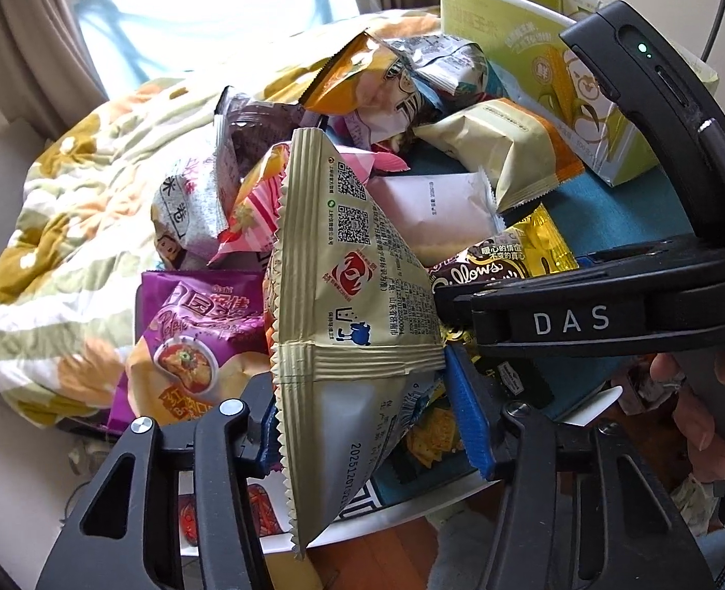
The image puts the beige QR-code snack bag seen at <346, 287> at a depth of 85 mm.
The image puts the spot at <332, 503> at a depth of 76 mm.
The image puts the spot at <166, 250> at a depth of 191 mm.
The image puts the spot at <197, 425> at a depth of 69 mm.
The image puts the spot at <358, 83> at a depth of 200 mm.
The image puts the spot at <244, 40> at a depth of 1003 mm.
